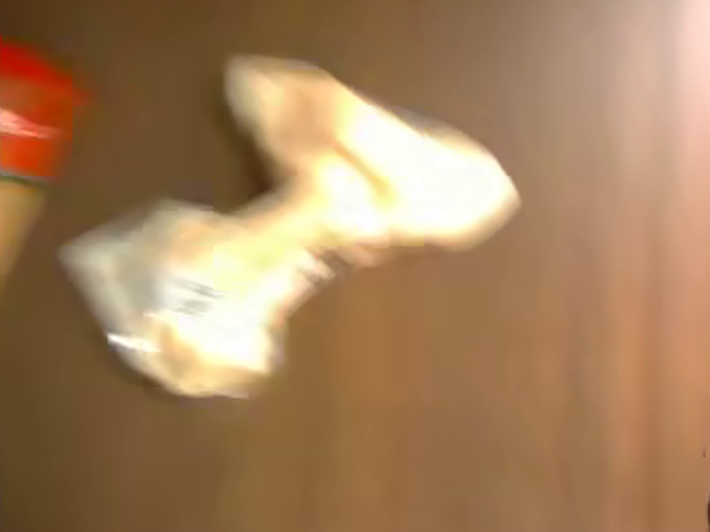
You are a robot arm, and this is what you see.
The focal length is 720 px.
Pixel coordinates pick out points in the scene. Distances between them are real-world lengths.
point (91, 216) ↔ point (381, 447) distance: 21.8 cm
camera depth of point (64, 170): 41.9 cm
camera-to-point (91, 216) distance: 42.1 cm
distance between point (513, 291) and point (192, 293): 17.5 cm
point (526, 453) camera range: 41.2 cm
